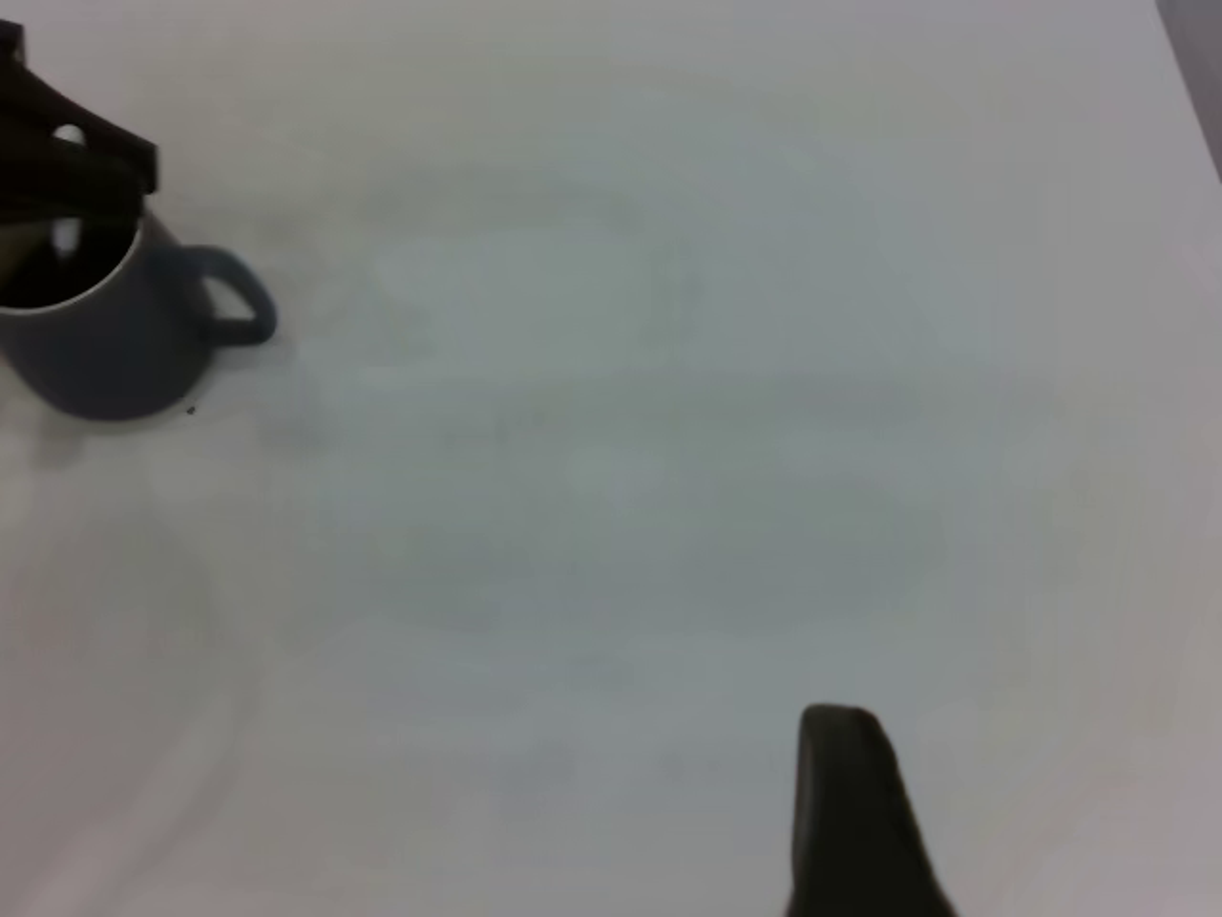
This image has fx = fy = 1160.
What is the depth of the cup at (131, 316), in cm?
50.8
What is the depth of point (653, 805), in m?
0.45
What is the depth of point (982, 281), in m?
0.56
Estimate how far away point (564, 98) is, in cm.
62.7
